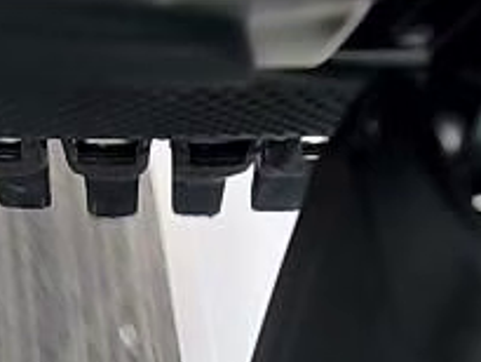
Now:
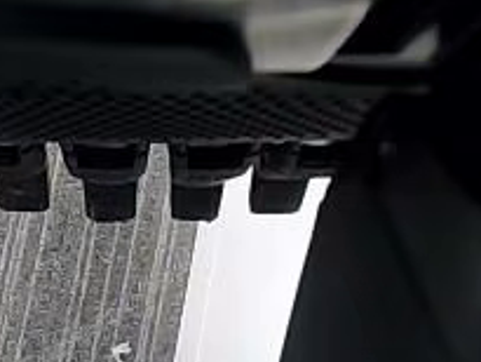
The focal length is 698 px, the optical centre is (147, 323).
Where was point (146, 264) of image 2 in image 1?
[127, 249]
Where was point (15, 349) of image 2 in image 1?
out of view
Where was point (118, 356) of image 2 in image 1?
[126, 340]
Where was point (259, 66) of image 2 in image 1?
on the gripper
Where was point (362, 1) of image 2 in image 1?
on the gripper
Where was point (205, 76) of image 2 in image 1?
on the gripper
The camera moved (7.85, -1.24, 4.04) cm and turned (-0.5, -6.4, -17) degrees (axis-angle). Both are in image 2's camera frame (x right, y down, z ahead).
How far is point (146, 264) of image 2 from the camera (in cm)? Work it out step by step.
Match in image 1: (127, 249)
Lens distortion: small
Without the rotation = (127, 249) rotated by (0.5, 6.4, 17) degrees = (228, 251)
Shift in x = 228 - 146 = 82 px
Pixels from centre = 228 - 147 = 81 px
Depth = (focal length * move right - pixels from centre * move ahead) / shift = (698 * 7.85 - 81 * 4.04) / 82 = (5479.3 - 327.24) / 82 = 5152.06 / 82 = 62.8 cm
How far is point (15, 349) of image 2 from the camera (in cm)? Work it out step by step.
Match in image 1: out of view, so can't triangulate
Depth by eye: about 61.1 cm
